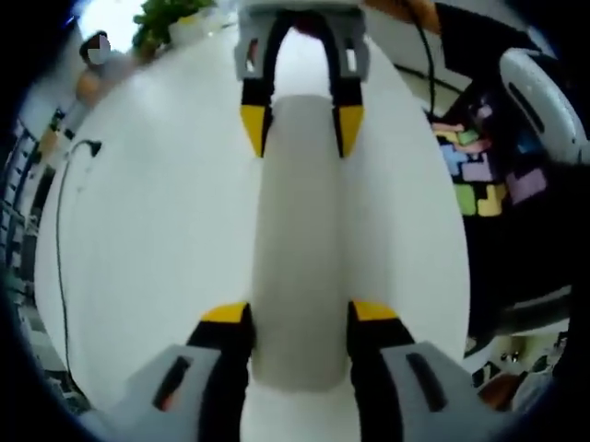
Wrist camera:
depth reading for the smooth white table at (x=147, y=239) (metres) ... 0.142
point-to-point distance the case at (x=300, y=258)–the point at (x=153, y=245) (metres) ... 0.142
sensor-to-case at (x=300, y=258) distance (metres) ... 0.107
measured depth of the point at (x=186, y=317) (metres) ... 0.119
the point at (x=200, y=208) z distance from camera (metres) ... 0.152
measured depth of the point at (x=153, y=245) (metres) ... 0.140
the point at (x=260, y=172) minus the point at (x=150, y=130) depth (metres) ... -0.039
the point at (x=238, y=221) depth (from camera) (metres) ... 0.147
